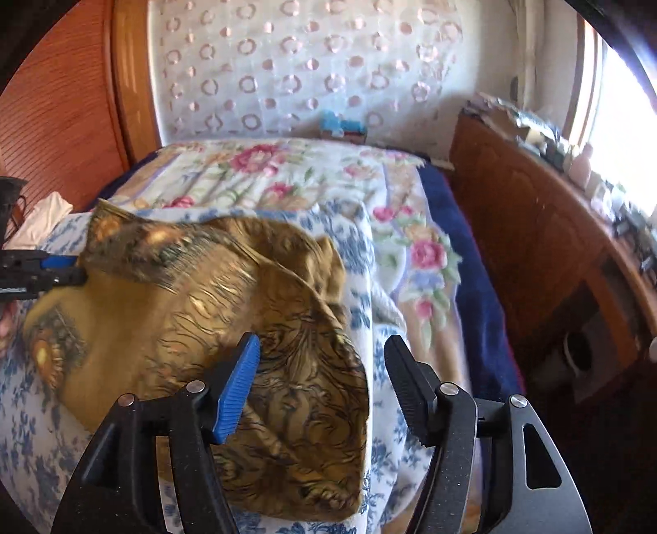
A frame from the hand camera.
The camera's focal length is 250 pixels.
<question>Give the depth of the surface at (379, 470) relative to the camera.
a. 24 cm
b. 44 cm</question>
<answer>a</answer>
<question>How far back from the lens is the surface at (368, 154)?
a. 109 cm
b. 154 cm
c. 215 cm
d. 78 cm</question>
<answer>a</answer>
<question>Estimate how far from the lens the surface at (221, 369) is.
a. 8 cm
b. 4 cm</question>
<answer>a</answer>
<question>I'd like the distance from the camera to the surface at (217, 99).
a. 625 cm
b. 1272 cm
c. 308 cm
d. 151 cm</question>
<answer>d</answer>
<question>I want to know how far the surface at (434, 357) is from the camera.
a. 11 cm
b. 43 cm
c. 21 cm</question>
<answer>b</answer>
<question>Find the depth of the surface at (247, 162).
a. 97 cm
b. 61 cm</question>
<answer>a</answer>
